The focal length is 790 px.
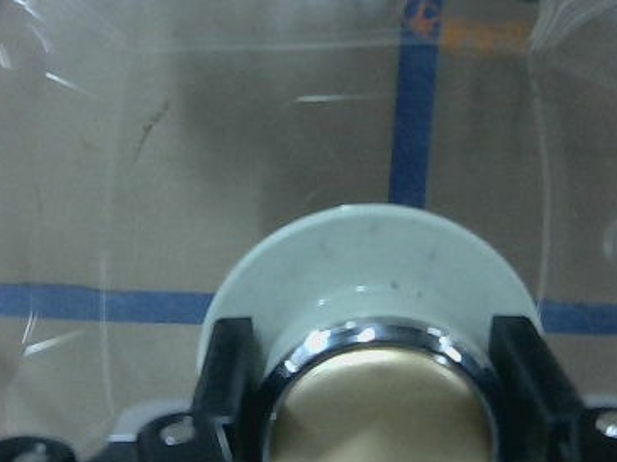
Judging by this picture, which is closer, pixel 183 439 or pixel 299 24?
pixel 183 439

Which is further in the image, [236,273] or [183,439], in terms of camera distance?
[236,273]

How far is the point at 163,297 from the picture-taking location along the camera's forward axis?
8.98 inches

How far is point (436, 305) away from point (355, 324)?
2.0 cm

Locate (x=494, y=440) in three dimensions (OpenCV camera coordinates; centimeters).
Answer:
(3.1, 3.5, 13.3)

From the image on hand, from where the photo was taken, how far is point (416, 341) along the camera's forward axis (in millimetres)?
131

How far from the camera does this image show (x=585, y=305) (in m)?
0.230

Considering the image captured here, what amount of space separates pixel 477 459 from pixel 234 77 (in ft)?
0.380

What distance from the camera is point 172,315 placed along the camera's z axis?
23.0 centimetres

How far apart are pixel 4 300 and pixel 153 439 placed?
0.437 ft

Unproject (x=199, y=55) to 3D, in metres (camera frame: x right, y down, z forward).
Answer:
(-0.028, -0.045, 0.202)

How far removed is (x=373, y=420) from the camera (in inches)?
5.19

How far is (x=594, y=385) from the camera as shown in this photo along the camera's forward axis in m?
0.238

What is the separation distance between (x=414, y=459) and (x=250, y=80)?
11.1 centimetres

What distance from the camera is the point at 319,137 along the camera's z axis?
21.2 centimetres

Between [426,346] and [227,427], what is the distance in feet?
0.118

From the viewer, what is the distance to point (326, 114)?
209mm

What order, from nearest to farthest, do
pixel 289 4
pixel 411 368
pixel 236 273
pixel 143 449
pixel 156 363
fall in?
pixel 143 449, pixel 411 368, pixel 236 273, pixel 289 4, pixel 156 363

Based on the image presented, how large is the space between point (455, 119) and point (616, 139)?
4.4cm

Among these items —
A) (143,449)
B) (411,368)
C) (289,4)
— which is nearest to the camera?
(143,449)

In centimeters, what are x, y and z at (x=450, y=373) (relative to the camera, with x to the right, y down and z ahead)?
(2.3, 2.3, 13.0)

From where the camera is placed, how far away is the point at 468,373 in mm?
131
